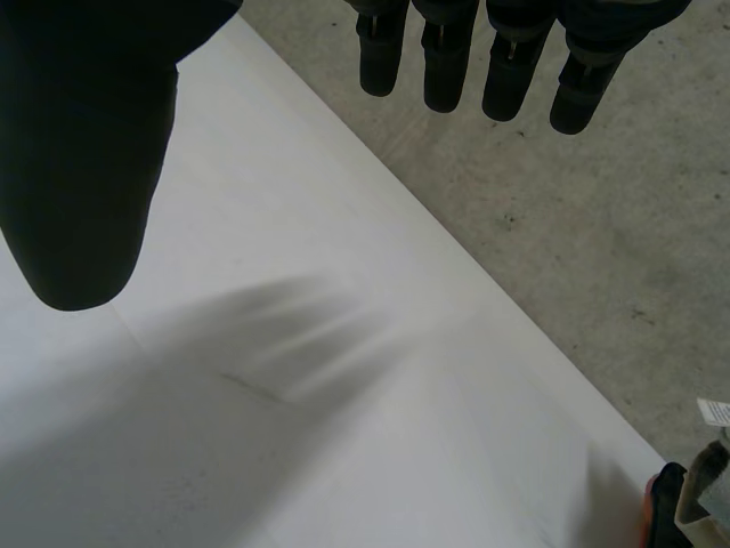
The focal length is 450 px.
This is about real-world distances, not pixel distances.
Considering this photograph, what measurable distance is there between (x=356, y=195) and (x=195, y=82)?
19.4 centimetres

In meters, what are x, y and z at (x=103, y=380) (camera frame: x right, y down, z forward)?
(-0.097, 0.042, 0.168)

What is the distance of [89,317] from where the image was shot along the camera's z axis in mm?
183

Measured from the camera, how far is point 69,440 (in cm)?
14.7

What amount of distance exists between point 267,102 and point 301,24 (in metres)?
0.30

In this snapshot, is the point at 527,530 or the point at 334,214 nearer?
the point at 527,530

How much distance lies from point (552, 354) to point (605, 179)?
0.23 meters

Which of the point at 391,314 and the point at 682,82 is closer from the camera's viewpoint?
the point at 391,314

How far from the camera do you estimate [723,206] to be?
52.3 cm

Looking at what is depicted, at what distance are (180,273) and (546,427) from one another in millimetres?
335

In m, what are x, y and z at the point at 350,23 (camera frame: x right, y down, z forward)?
(-0.016, -0.391, 0.708)

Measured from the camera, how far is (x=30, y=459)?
0.14 meters

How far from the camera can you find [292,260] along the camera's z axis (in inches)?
12.27

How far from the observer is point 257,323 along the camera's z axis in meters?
0.24

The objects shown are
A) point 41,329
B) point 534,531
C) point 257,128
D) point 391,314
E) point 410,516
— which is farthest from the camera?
point 257,128

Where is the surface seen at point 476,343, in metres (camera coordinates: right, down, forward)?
(0.109, 0.069, 0.425)

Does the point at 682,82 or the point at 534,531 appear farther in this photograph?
the point at 682,82

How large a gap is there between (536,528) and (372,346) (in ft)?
0.50

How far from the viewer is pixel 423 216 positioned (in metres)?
0.64

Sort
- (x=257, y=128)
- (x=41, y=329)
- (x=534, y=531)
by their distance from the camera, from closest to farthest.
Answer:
(x=41, y=329) → (x=534, y=531) → (x=257, y=128)

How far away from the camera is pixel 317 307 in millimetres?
292

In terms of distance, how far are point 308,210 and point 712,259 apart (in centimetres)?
49.2

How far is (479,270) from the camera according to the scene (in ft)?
2.11
